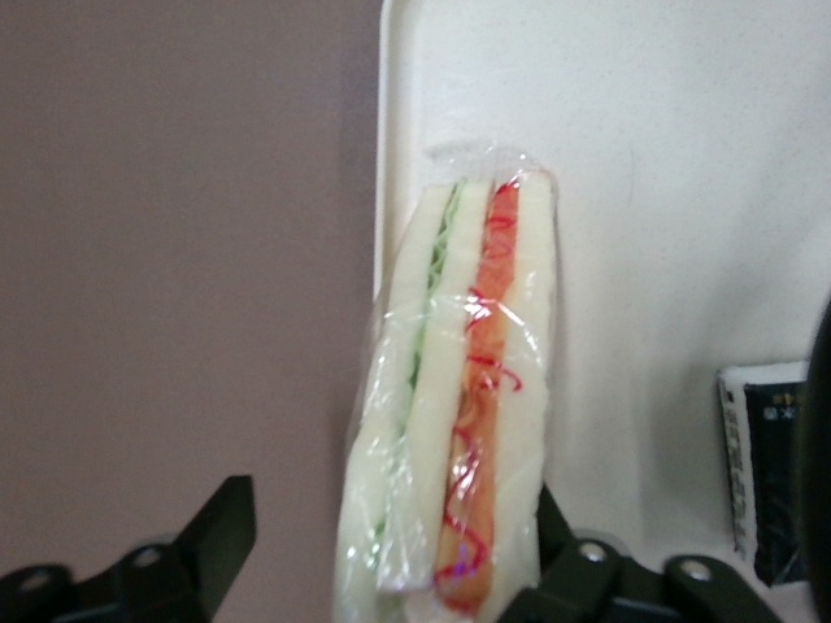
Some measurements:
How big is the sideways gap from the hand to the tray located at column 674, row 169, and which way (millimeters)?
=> 99 right
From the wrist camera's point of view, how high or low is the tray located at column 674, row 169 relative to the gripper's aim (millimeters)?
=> 100 up
